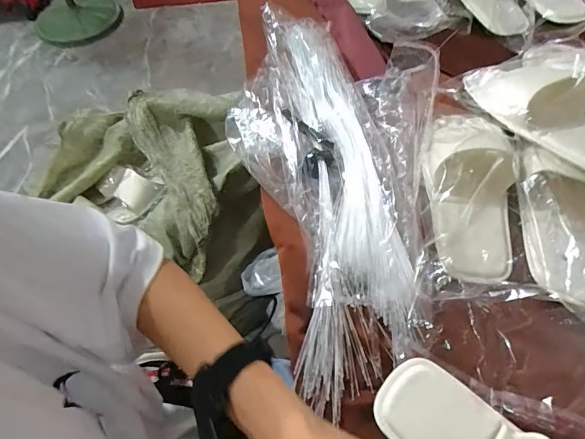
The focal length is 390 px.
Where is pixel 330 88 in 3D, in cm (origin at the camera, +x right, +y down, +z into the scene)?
(5.6, -19.1, 57.4)

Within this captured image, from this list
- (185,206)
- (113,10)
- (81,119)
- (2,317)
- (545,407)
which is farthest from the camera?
(113,10)

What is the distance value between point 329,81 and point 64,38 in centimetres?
221.7

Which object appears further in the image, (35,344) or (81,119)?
(81,119)

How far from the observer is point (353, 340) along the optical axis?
1.262 ft

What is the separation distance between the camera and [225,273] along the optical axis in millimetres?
919

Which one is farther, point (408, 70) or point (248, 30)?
point (248, 30)

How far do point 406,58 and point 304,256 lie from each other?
27.7 cm

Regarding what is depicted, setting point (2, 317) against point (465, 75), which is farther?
point (465, 75)

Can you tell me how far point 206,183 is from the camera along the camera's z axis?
0.85 meters

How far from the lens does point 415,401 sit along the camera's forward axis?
1.129 ft

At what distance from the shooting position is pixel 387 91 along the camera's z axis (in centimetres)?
52.5

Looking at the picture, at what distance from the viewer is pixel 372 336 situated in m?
0.40

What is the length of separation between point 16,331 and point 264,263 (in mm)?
437

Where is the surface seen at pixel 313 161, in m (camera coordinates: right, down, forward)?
(0.026, -0.072, 0.485)

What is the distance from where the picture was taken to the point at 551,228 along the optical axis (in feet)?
1.43

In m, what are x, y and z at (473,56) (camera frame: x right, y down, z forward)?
(0.300, -0.271, 0.649)

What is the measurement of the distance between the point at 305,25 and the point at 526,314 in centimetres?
50.0

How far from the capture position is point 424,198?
0.43 metres

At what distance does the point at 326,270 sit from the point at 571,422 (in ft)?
0.77

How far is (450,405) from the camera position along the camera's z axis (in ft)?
1.12

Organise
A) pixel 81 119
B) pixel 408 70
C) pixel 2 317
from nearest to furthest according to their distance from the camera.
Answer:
pixel 2 317 → pixel 408 70 → pixel 81 119

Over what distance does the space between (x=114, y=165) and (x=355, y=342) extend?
83.6 cm
